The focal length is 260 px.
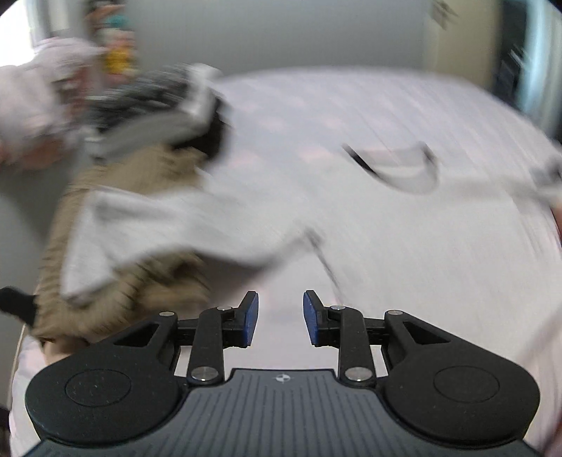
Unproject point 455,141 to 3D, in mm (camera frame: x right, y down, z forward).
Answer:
(456, -245, 544)

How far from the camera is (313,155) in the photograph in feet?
1.679

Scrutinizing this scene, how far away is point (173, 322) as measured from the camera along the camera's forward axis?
0.289ft

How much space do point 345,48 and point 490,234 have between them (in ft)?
5.990

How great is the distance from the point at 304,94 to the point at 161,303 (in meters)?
0.784

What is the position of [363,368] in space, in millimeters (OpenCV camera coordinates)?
(22, 36, 62)

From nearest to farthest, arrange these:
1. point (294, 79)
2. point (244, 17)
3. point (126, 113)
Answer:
point (126, 113), point (294, 79), point (244, 17)

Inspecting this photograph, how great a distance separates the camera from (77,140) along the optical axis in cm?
115.8

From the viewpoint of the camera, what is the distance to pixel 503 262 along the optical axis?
30.0cm

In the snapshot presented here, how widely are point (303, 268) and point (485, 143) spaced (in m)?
0.652

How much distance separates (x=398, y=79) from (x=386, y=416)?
122.3 cm

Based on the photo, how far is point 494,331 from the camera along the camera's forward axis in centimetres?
23.7

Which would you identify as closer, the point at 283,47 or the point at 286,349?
the point at 286,349

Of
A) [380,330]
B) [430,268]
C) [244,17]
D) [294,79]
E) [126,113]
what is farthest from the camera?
[244,17]

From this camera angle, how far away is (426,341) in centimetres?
7.6

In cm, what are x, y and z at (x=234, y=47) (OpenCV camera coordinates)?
(-34.5, -134.4, 149.9)

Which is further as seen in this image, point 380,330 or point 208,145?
point 208,145

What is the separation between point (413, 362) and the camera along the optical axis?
59mm

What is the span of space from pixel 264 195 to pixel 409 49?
6.611 feet

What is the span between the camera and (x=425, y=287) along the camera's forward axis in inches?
11.64

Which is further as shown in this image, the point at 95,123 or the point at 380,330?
the point at 95,123

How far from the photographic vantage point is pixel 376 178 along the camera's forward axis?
0.450 meters

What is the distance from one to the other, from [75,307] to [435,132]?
802mm
